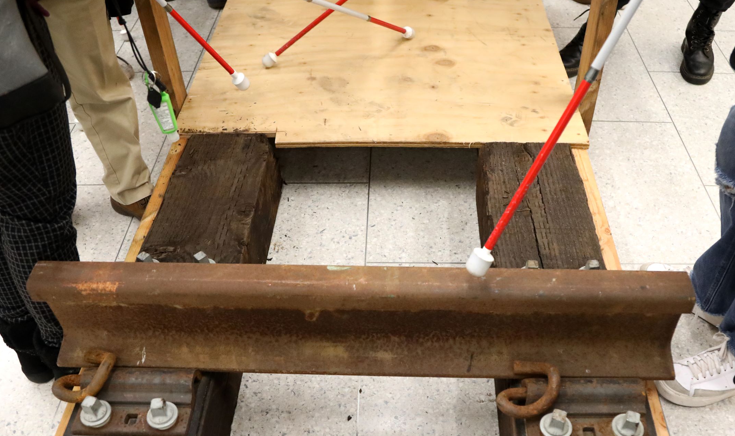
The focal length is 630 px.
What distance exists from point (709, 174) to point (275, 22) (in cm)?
159

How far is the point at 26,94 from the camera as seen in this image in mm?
949

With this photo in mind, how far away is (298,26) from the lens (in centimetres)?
229

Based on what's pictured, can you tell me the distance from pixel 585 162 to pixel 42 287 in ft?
4.58

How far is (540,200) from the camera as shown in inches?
63.9

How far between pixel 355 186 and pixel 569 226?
734 mm

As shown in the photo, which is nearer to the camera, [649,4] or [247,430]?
[247,430]

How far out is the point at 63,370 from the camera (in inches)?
58.9

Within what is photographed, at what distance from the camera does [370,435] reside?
1427 mm

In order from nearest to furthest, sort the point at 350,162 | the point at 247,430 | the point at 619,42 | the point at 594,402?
the point at 594,402 → the point at 247,430 → the point at 350,162 → the point at 619,42

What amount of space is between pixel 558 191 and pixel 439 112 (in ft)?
1.51

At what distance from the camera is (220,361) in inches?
48.5

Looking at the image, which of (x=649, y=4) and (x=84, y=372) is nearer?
(x=84, y=372)

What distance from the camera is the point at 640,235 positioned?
6.08 feet

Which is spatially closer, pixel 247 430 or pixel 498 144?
pixel 247 430

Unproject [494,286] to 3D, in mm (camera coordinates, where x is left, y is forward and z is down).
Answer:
(-228, 1120, 122)

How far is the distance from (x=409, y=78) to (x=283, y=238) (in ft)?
2.19

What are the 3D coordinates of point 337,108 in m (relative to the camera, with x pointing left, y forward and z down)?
(0.09, 1.95, -0.34)

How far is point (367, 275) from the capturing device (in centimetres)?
114

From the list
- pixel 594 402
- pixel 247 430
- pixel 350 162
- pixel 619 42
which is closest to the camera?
pixel 594 402

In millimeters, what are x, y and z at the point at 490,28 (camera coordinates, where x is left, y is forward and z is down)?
(-442, 2230, -676)

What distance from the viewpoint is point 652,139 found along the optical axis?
7.13 feet

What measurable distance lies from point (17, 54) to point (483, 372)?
3.08ft
